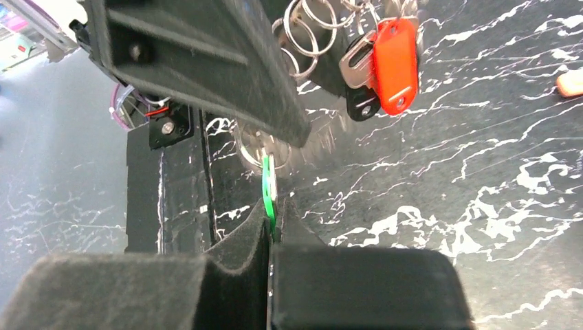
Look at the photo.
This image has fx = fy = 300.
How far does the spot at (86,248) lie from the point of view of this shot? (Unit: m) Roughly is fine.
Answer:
0.39 meters.
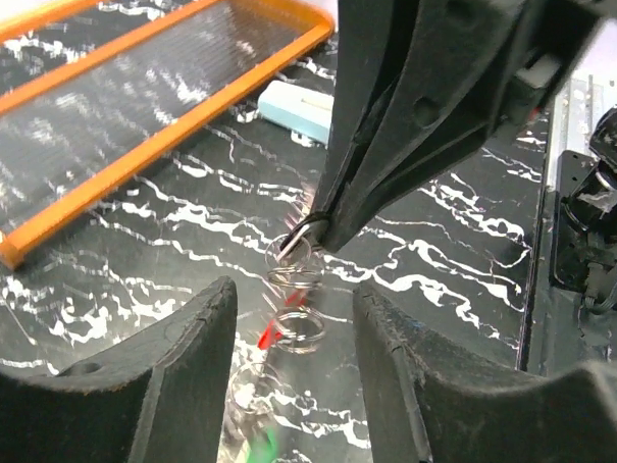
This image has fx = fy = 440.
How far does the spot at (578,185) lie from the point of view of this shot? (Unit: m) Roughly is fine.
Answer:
0.47 meters.
